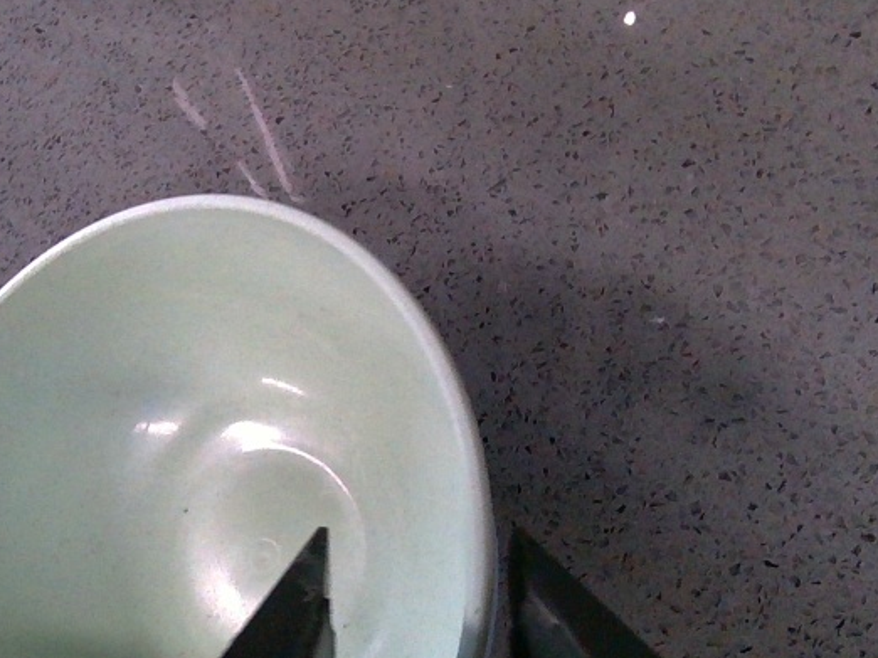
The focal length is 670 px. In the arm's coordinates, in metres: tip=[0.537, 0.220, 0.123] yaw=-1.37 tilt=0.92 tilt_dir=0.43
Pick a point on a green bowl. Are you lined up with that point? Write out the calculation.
Green bowl: pixel (206, 382)
Where the gripper would land, going straight down: (462, 589)
Offset right in the image: about -0.061 m
Offset up in the image: about 0.049 m
Image right, in the arm's axes = (cos(yaw), sin(yaw)) = (cos(-1.37), sin(-1.37)) = (0.199, -0.980)
Image up, in the arm's axes = (-sin(yaw), cos(yaw)) = (0.980, 0.199)
Move = offset right * image right + offset up * image up = -0.061 * (0.199, -0.980) + 0.049 * (0.980, 0.199) = (0.036, 0.070) m
Target = tip + move = (0.537, 0.220) + (0.036, 0.070) = (0.573, 0.290) m
Length of the move = sqrt(0.036^2 + 0.070^2) = 0.079 m
Lined up (within 0.02 m)? 0.079 >= 0.02, so no
